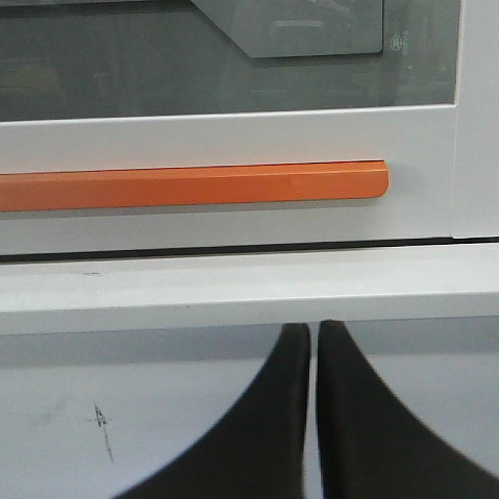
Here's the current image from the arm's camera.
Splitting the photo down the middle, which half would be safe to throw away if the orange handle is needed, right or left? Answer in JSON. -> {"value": "left"}
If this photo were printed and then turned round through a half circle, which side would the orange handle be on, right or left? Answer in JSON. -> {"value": "left"}
